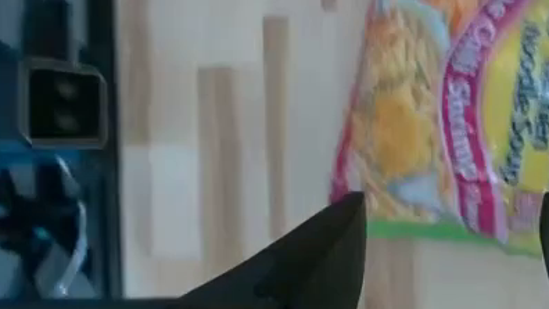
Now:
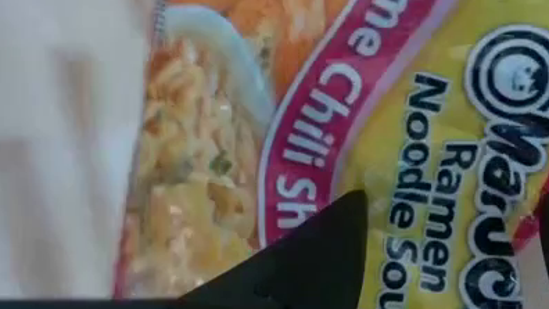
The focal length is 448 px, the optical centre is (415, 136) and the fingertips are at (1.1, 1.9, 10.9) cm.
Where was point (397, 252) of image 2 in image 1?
[519, 128]
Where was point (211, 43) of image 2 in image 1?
[415, 12]
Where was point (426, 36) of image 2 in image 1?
[529, 6]
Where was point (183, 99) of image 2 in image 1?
[397, 42]
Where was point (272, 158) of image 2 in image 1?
[447, 71]
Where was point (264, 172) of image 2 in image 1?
[442, 79]
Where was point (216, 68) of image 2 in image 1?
[417, 25]
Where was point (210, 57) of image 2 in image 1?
[413, 19]
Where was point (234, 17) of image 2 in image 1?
out of view
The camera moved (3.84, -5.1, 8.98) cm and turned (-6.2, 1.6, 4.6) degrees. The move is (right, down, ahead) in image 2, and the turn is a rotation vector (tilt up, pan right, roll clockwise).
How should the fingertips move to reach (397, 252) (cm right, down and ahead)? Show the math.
Same point in image 1: (519, 128)
Lens distortion: small
Corrected for the turn = (519, 128) rotated by (6.2, -1.6, -4.6) degrees = (504, 72)
Parallax in y = 72 − 252 = -180 px
Pixels from centre = 72 − 136 = -64 px
Depth = (focal length × move down − pixels from centre × move ahead) ÷ parallax = (448 × (-5.1) − (-64) × 8.98) ÷ (-180) = (-2284.8 − (-574.72)) ÷ (-180) = -1710.08 ÷ (-180) = 9.5 cm
Right of the camera = (x − centre x) × depth ÷ focal length = (397 − 415) × 9.5 ÷ 448 = -0.4 cm
Down from the camera = (y − centre y) × depth ÷ focal length = (252 − 136) × 9.5 ÷ 448 = 2.5 cm
Offset = (right, down, depth) − fingertips = (-0.4, 2.5, 9.5) − (1.1, 1.9, 10.9) = (-1.5, 0.6, -1.4) cm
Would the fingertips close on that exact spot? yes
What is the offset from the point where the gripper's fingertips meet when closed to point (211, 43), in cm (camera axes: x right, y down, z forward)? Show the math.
Same point in image 1: (415, 12)
Lens distortion: small
Corrected for the turn = (415, 12) rotated by (6.2, -1.6, -4.6) degrees = (390, -41)
Parallax in x = 390 − 211 = 179 px
Pixels from centre = 390 − 415 = -25 px
Depth = (focal length × move right − pixels from centre × move ahead) ÷ parallax = (448 × 3.84 − (-25) × 8.98) ÷ 179 = (1720.32 − (-224.5)) ÷ 179 = 1944.82 ÷ 179 = 10.9 cm
Right of the camera = (x − centre x) × depth ÷ focal length = (211 − 415) × 10.9 ÷ 448 = -5.0 cm
Down from the camera = (y − centre y) × depth ÷ focal length = (43 − 136) × 10.9 ÷ 448 = -2.3 cm
Offset = (right, down, depth) − fingertips = (-5.0, -2.3, 10.9) − (1.1, 1.9, 10.9) = (-6.1, -4.2, 0.0) cm
Would the fingertips close on that exact spot? no
